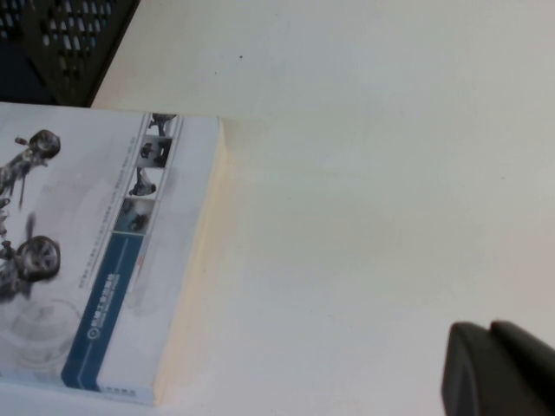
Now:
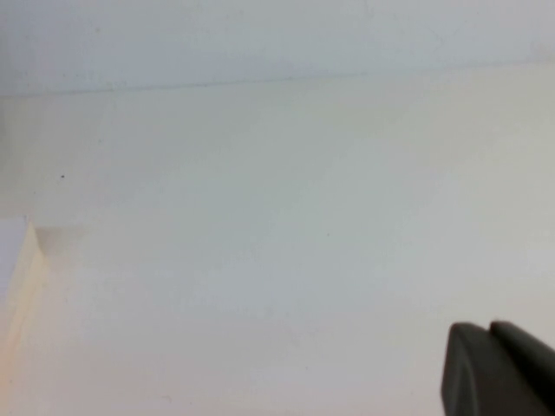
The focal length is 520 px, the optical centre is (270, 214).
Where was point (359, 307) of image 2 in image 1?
[519, 267]
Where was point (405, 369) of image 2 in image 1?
[551, 340]
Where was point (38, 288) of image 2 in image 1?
[223, 183]
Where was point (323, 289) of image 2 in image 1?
[485, 241]
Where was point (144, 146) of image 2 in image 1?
[320, 32]
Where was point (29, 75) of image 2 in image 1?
out of view
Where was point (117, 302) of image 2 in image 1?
[290, 213]
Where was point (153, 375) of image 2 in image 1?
[320, 291]
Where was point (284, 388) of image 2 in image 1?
[434, 332]
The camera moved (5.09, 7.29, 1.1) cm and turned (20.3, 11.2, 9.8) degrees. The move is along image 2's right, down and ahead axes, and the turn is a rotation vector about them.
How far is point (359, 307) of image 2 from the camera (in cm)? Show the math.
In image 1: (519, 267)
Lens distortion: small
Without the rotation = (519, 267) rotated by (-20.3, -11.2, -9.8) degrees = (440, 419)
Disparity in y = 419 − 307 = 112 px
Pixels from centre = 419 − 214 = 205 px
Depth = (focal length × move down − pixels from centre × move ahead) ÷ disparity = (520 × 7.29 − 205 × 1.1) ÷ 112 = (3790.8 − 225.5) ÷ 112 = 3565.3 ÷ 112 = 31.8 cm
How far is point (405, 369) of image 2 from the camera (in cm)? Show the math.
In image 1: (551, 340)
Lens distortion: small
Without the rotation = (551, 340) rotated by (-20.3, -11.2, -9.8) degrees = (493, 492)
Disparity in y = 492 − 369 = 123 px
Pixels from centre = 492 − 214 = 278 px
Depth = (focal length × move down − pixels from centre × move ahead) ÷ disparity = (520 × 7.29 − 278 × 1.1) ÷ 123 = (3790.8 − 305.8) ÷ 123 = 3485 ÷ 123 = 28.3 cm
